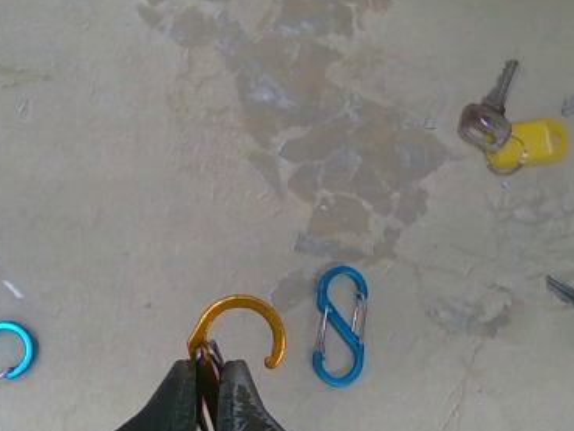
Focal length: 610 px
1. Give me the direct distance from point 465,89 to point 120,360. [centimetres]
20.9
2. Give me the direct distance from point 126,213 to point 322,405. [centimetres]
11.7
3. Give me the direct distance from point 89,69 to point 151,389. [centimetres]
13.7
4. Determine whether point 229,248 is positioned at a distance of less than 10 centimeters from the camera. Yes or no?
no
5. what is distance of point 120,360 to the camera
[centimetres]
23.7
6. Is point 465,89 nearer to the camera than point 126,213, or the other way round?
point 126,213
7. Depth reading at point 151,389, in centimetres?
23.8
